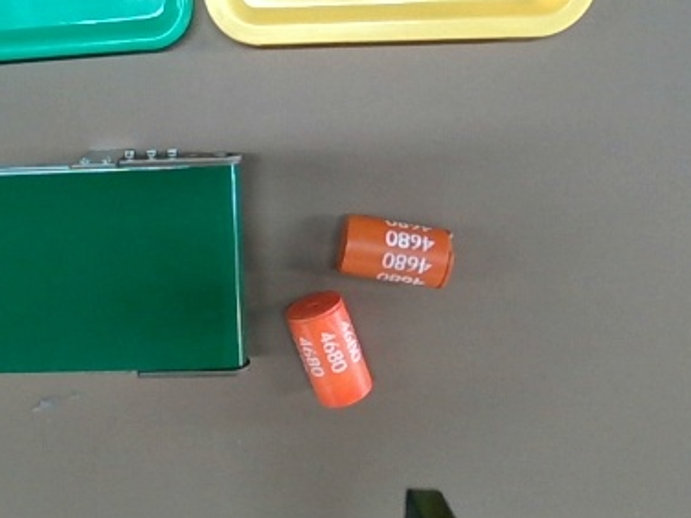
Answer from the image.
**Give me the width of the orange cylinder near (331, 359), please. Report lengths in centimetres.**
4.4 centimetres

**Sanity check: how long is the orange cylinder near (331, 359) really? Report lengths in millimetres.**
87 millimetres

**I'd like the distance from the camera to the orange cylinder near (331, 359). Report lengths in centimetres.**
52.8 centimetres

